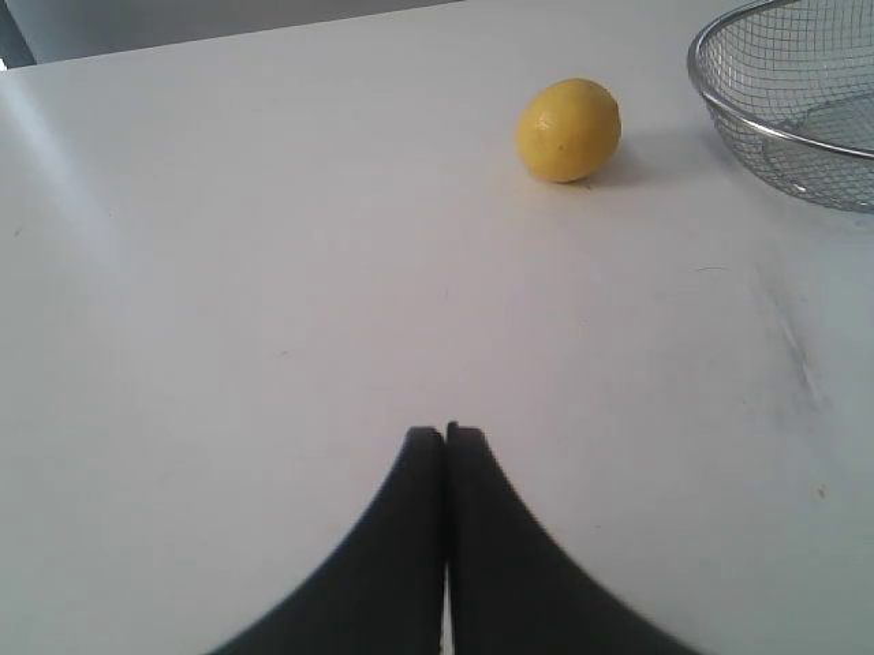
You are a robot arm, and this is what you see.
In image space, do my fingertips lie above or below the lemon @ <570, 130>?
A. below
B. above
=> A. below
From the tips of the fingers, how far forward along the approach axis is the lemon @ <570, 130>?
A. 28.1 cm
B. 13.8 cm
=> A. 28.1 cm
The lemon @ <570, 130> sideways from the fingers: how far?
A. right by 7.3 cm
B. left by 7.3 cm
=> A. right by 7.3 cm
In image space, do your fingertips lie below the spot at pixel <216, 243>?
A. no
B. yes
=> B. yes
